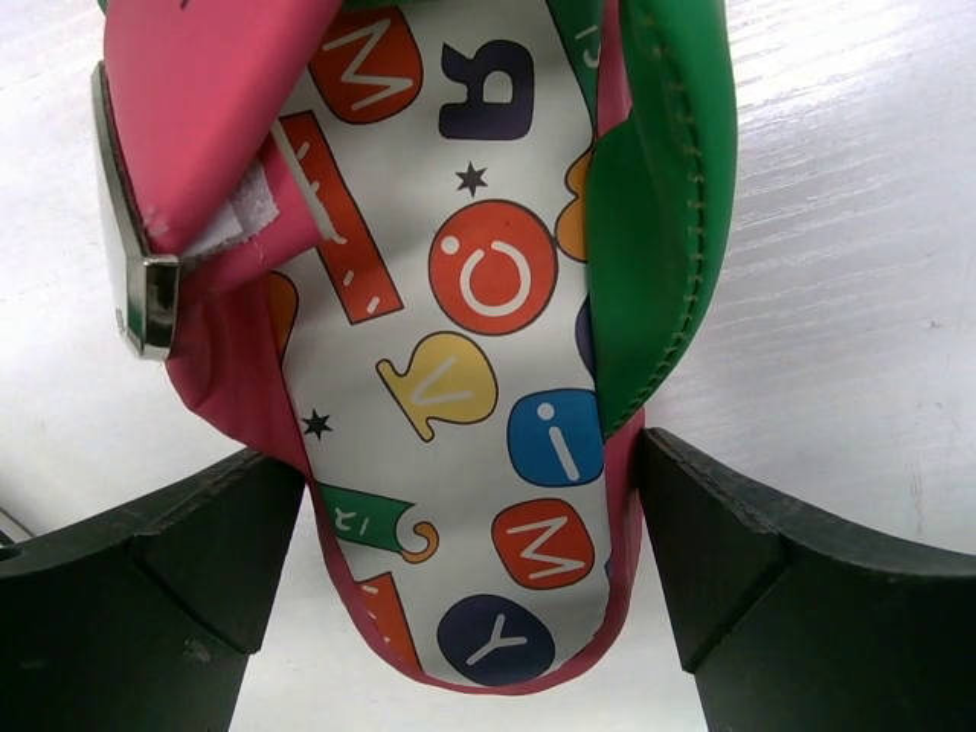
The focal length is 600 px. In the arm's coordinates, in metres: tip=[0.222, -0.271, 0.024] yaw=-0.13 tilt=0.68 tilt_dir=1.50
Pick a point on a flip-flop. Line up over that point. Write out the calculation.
Flip-flop: at (424, 243)
Spot straight below the gripper: (468, 439)
Gap right in the image ≈ -0.006 m
Gap up in the image ≈ 0.048 m
Image right, in the arm's axes = (cos(yaw), sin(yaw)) = (cos(-0.13), sin(-0.13)) = (0.992, -0.130)
Image up, in the arm's axes = (-sin(yaw), cos(yaw)) = (0.130, 0.992)
Move = gap right × image right + gap up × image up = -0.006 × (0.992, -0.130) + 0.048 × (0.130, 0.992) = (0.000, 0.048) m
Goal = tip + move = (0.222, -0.271) + (0.000, 0.048) = (0.222, -0.223) m
Distance to move = √(0.000² + 0.048²) = 0.048 m
Lined up before the move (within 0.02 m)? 0.048 ≥ 0.02, so no
